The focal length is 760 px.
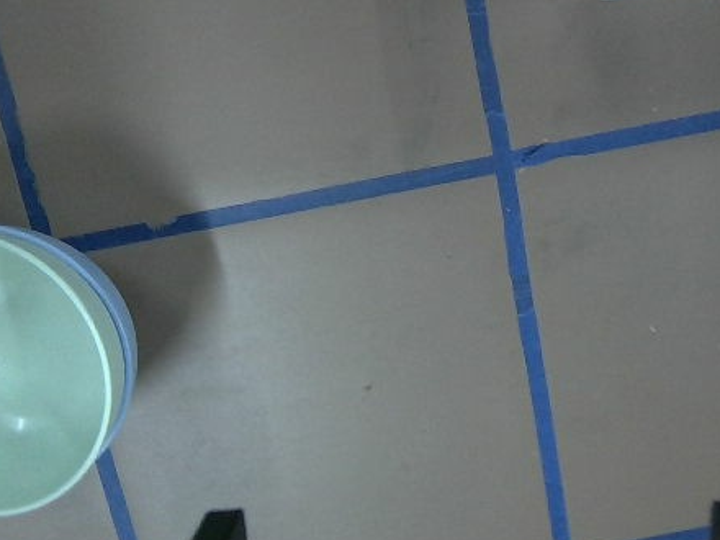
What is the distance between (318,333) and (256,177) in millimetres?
90

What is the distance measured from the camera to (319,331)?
1.368 ft

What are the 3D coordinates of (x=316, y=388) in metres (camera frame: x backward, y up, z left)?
(-0.424, -0.065, 0.024)

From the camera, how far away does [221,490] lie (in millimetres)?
440

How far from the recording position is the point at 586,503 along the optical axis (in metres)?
0.435

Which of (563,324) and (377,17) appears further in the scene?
(563,324)

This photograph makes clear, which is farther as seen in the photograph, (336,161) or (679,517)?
(679,517)

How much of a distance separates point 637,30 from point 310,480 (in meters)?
0.301

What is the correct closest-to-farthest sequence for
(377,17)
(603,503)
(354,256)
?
(377,17) → (354,256) → (603,503)

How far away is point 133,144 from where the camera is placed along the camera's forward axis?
0.398 meters

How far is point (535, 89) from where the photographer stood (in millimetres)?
383

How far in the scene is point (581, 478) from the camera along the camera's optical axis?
0.432 metres

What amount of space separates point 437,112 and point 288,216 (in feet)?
0.312

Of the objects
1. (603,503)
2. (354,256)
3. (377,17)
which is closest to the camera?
(377,17)

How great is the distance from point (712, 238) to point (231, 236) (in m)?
0.257

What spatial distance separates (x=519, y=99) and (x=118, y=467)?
0.300 metres

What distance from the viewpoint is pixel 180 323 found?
1.377ft

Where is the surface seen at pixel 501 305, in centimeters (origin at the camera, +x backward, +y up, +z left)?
(-41.0, -1.9, -7.7)

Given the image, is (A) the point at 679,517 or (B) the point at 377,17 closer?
(B) the point at 377,17

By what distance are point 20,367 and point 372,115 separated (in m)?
0.231

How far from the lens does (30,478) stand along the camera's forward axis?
40.2 centimetres

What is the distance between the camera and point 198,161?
399 mm

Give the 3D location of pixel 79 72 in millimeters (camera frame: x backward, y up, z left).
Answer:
(-390, 99, 141)
